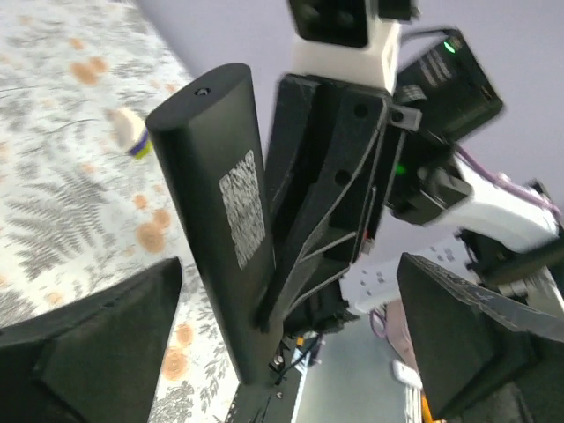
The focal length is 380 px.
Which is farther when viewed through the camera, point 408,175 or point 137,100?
point 137,100

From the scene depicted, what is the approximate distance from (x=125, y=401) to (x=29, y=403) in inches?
1.52

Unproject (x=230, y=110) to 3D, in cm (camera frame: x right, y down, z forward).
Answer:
(-1.4, -2.8, 10.7)

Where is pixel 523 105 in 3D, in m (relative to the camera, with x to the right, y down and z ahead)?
(0.446, -0.196, 0.678)

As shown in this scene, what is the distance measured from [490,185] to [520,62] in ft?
1.398

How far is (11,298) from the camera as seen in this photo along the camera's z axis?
1.240 ft

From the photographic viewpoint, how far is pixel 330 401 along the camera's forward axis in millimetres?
691

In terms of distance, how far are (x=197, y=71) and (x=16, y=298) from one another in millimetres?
576

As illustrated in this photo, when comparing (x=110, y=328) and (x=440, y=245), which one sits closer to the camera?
(x=110, y=328)

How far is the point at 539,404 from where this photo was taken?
6.2 cm

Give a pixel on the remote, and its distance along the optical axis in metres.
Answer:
(221, 211), 0.115 metres

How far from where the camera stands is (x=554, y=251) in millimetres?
413

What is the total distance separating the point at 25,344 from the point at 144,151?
1.777 ft

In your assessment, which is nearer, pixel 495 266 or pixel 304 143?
pixel 304 143

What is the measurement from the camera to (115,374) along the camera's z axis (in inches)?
3.76

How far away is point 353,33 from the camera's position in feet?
0.601

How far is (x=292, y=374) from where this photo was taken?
0.640 meters

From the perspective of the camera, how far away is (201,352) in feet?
1.717
